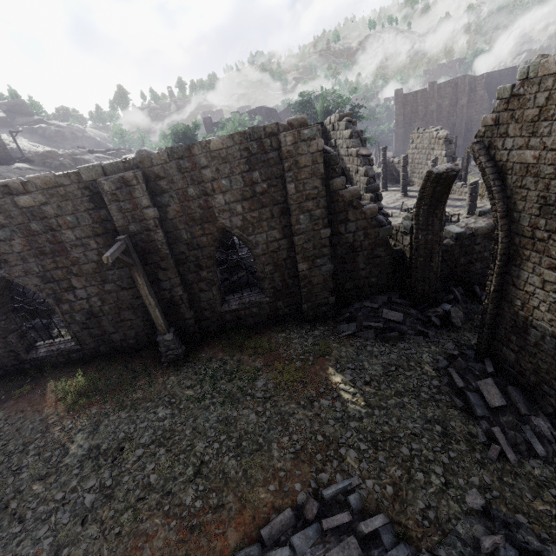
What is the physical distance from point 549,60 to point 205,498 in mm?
10929

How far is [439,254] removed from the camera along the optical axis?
10305 mm

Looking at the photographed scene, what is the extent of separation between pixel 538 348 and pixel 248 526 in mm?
7583

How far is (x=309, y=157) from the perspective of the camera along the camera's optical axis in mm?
8789

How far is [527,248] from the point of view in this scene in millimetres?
6230

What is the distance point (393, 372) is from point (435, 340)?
7.54 ft

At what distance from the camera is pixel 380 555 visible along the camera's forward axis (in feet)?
16.5

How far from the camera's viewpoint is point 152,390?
9.07 meters

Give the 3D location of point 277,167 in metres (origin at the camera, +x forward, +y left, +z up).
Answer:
(9.03, 0.01, 3.60)

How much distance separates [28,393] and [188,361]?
5.54 meters

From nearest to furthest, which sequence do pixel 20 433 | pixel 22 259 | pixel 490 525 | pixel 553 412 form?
pixel 490 525
pixel 553 412
pixel 20 433
pixel 22 259

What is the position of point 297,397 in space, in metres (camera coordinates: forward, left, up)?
(8.16, -0.57, -3.51)

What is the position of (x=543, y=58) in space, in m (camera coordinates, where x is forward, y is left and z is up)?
(5.12, -4.89, 4.04)

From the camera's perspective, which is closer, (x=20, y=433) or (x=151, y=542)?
(x=151, y=542)

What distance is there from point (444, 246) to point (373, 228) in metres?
3.35

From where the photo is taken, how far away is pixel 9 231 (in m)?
8.70

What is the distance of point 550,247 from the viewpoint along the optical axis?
574cm

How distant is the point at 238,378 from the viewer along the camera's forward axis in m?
9.06

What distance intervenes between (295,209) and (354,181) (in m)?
7.51

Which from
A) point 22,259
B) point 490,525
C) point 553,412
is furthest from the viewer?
point 22,259

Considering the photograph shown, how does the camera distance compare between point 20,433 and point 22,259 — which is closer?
point 20,433

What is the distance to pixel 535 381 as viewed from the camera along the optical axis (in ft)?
22.4

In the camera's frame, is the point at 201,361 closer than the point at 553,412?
No
